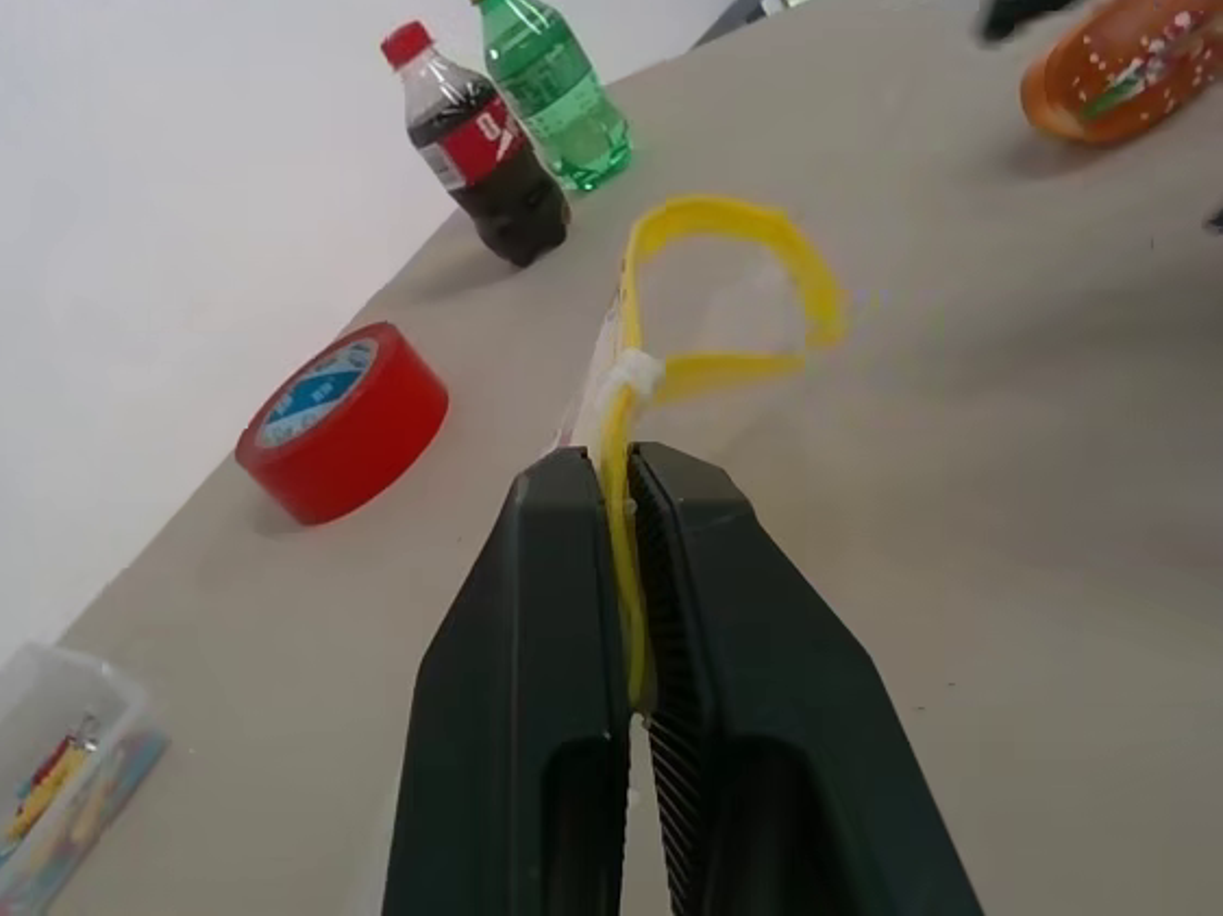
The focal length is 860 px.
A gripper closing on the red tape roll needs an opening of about 10.8 cm.
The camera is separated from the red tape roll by 42.7 cm.
